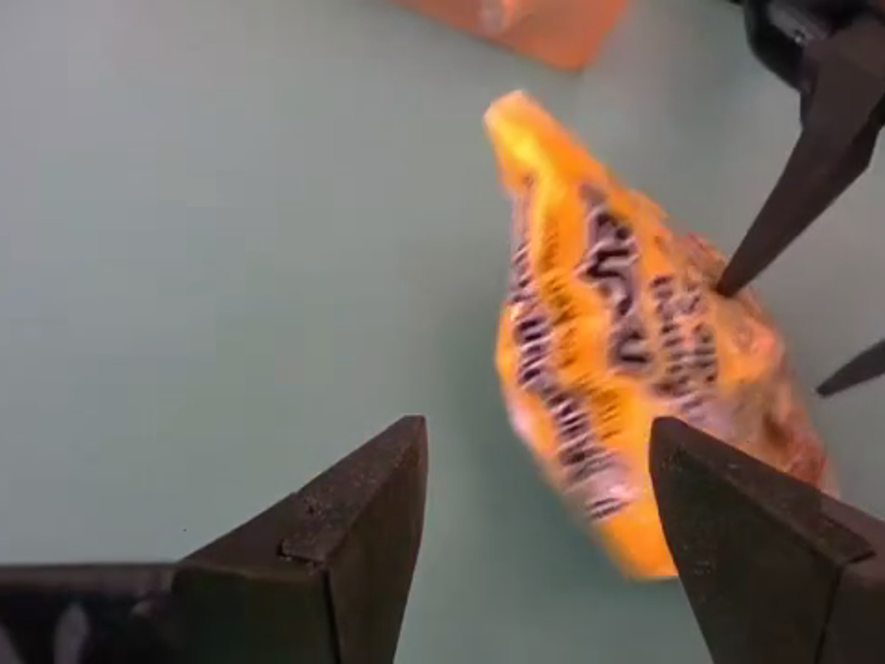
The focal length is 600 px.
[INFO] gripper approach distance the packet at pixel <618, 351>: 1.5 inches
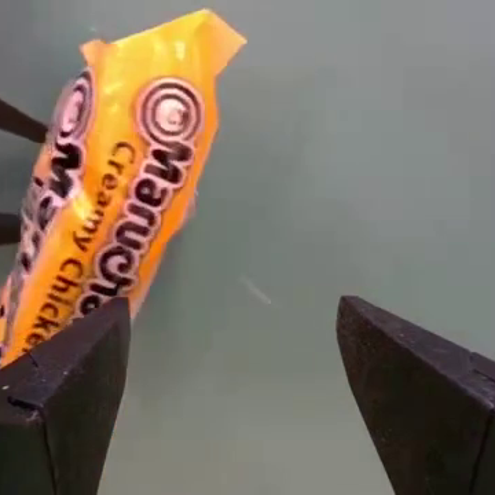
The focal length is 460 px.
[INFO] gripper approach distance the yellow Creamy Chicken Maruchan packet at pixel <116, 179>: 0.6 inches
